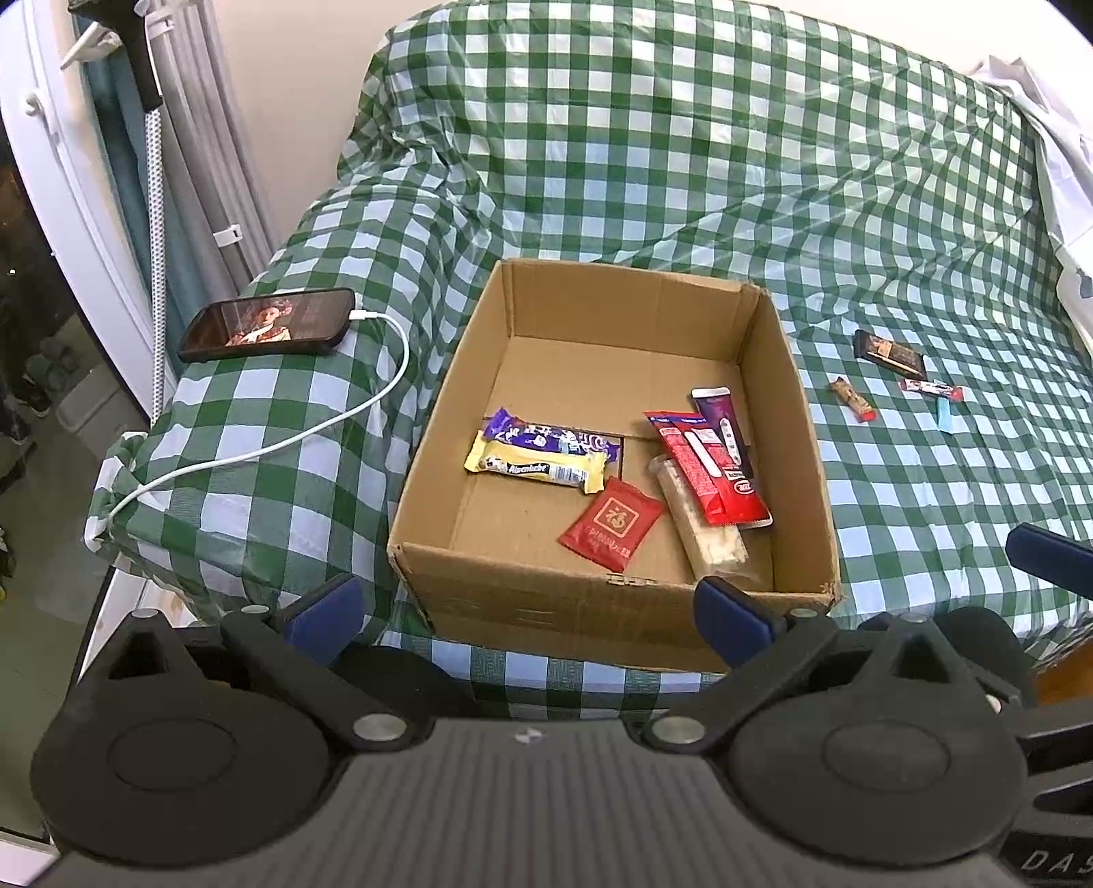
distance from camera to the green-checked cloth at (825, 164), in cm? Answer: 59.1 centimetres
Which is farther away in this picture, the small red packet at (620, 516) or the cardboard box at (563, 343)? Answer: The cardboard box
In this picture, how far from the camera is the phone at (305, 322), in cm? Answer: 37.6 centimetres
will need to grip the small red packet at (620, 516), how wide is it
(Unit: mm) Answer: 50 millimetres
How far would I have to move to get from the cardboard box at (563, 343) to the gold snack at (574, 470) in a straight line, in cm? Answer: 19.2 centimetres
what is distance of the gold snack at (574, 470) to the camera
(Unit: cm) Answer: 42.5 centimetres
